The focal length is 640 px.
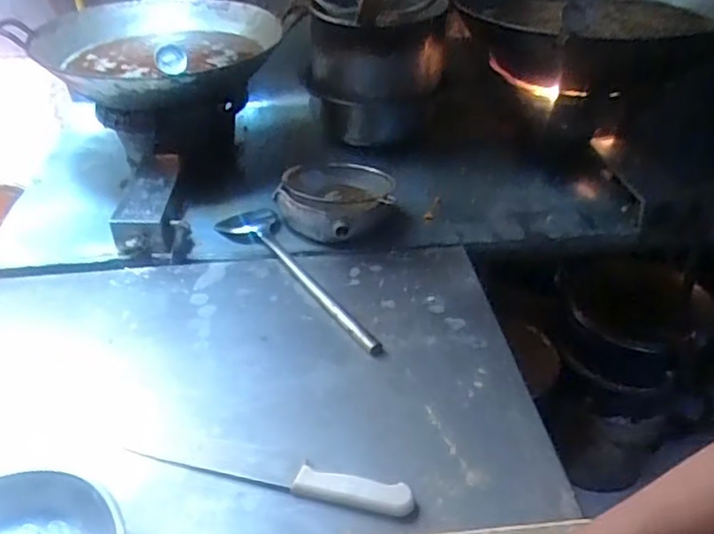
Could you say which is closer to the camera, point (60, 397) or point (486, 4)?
point (60, 397)

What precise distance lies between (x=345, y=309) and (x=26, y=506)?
497mm

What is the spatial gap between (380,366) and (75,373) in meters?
0.455

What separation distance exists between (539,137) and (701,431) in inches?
35.39

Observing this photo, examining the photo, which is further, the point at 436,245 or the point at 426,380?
the point at 436,245

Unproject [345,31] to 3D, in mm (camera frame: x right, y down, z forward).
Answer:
(-23, -464, 1262)

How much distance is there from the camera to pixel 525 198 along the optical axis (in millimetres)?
1286

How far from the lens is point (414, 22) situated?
121.8cm

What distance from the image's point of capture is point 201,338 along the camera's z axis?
94.7cm

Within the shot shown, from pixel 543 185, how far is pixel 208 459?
892mm

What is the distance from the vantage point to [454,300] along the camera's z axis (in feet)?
3.286

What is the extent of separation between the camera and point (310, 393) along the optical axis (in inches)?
32.94

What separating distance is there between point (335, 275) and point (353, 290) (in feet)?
0.169

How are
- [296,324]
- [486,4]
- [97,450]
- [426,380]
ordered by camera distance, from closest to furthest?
[97,450] → [426,380] → [296,324] → [486,4]

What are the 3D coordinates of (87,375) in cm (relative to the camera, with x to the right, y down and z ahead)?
(-39.2, 15.8, 90.3)

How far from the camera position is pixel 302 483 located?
2.307ft

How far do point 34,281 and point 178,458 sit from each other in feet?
1.715

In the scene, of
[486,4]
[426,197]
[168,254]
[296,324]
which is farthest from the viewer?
[486,4]

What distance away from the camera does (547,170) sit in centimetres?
134.9

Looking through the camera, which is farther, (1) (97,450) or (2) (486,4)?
(2) (486,4)

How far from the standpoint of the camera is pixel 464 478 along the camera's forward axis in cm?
72.3

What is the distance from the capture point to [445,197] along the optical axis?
128.4cm

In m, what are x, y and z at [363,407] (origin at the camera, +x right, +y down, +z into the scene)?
(0.008, 0.182, 0.821)
